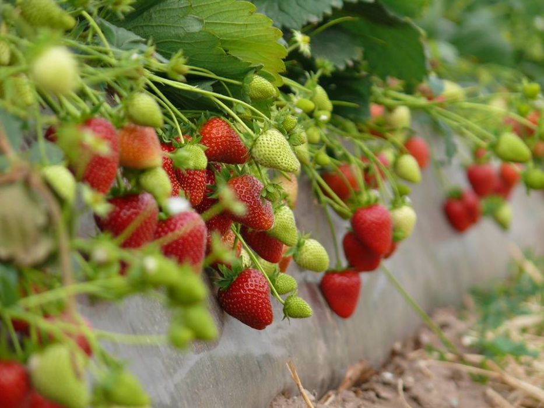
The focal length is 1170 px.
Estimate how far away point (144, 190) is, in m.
0.59
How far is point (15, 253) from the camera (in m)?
0.52
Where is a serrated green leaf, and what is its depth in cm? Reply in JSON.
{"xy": [336, 47], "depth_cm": 85.9}
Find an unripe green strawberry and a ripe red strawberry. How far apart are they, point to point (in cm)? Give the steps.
Unripe green strawberry: at (56, 71), depth ≈ 51.0 cm
Ripe red strawberry: at (130, 214), depth ≈ 57.7 cm
Gap across the image ≈ 6.8 cm
Depth gap = 57.7 − 51.0 = 6.7 cm
Total distance = √(gap across the image² + depth gap²) = √(6.8² + 6.7²) = 9.5 cm
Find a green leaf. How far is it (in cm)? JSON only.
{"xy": [389, 44], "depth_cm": 89.6}
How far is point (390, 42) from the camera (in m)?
0.90
